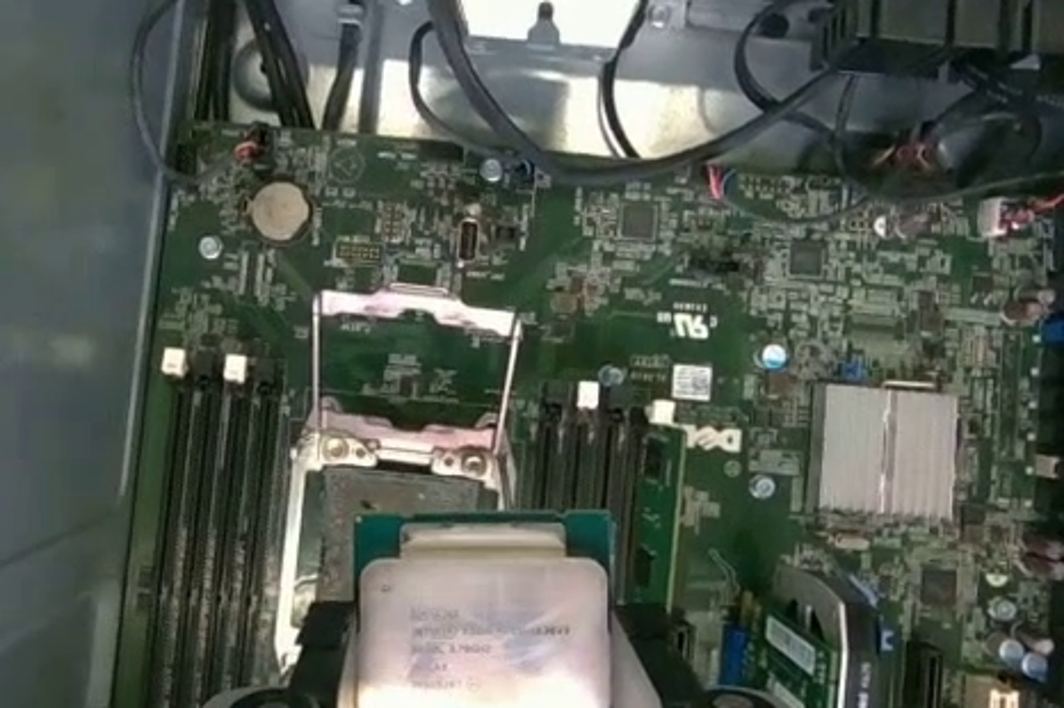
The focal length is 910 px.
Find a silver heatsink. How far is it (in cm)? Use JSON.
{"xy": [882, 460], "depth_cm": 29.5}
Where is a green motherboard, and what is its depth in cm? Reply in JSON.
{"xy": [695, 327], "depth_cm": 30.8}
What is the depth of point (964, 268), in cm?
30.7
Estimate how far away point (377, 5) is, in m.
0.333
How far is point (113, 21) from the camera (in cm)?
25.4
